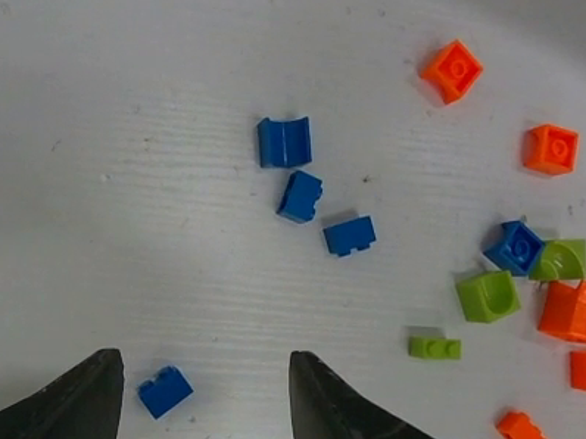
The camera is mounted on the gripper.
<question>If the small blue brick at [162, 391] were packed so it is in the same image column as the loose legos, would that mean pushing it left?</question>
<answer>No</answer>
<question>If this photo were rotated 90 degrees counterclockwise, would the loose legos be below or above the small blue brick at [162, 391]?</question>
<answer>Above</answer>
<question>With a gradient filter shading the lower part of the frame, which of the small blue brick at [162, 391] or the loose legos receives heavier shading?</question>
<answer>The small blue brick</answer>
<question>If this photo were turned upside down, which would then appear higher in it: the loose legos or the small blue brick at [162, 391]?</question>
<answer>The small blue brick</answer>
